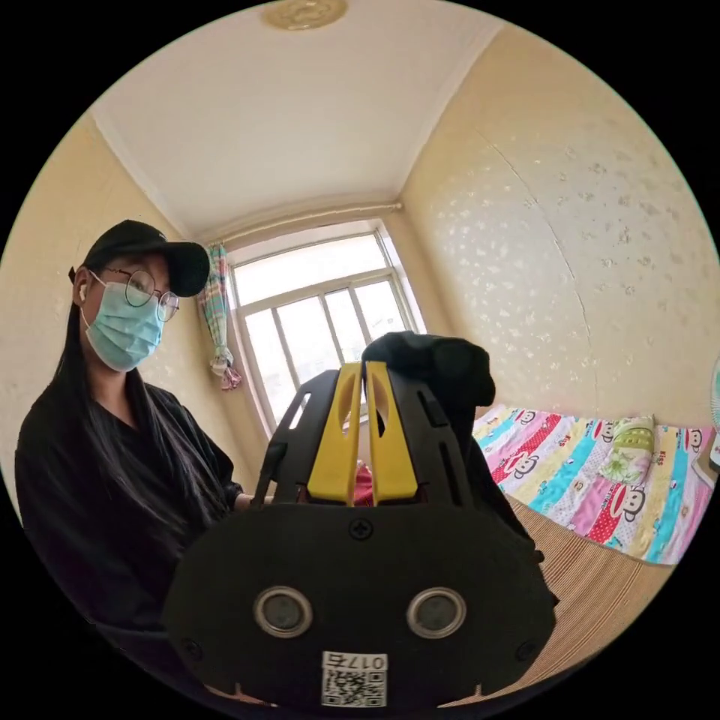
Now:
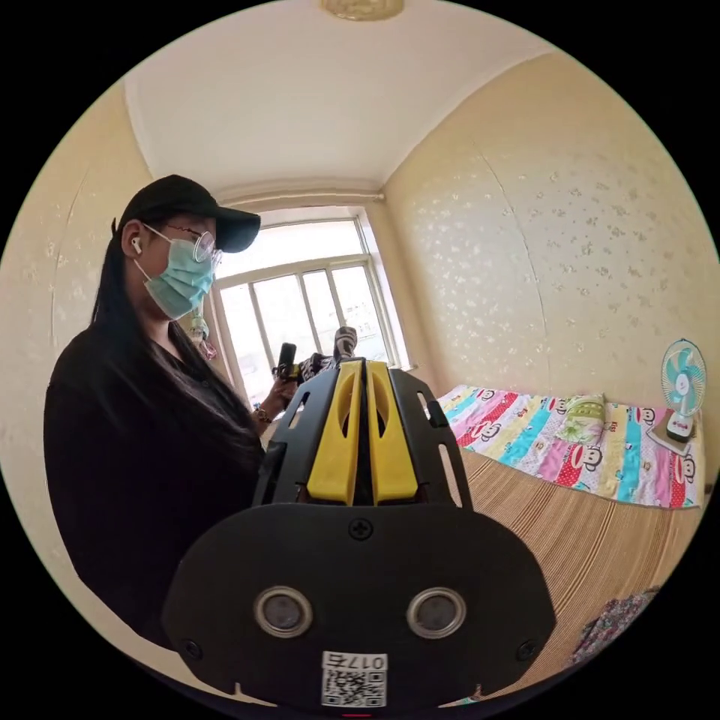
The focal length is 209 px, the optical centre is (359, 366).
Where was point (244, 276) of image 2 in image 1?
[266, 302]
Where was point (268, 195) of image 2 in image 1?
[284, 219]
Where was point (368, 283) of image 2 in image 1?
[395, 299]
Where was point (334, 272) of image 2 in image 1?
[358, 290]
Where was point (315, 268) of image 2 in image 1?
[337, 288]
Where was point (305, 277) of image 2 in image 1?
[327, 297]
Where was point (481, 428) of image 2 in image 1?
[515, 461]
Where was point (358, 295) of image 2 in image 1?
[384, 312]
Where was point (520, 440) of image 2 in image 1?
[557, 478]
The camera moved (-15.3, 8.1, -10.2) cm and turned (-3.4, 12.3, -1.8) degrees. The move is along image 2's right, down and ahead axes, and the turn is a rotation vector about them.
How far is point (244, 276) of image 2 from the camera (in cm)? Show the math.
Match in image 1: (266, 302)
Lens distortion: too large to triangulate
Estimated depth: about 166.1 cm
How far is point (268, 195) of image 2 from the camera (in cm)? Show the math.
Match in image 1: (284, 219)
Lens distortion: too large to triangulate
Estimated depth: about 145.4 cm
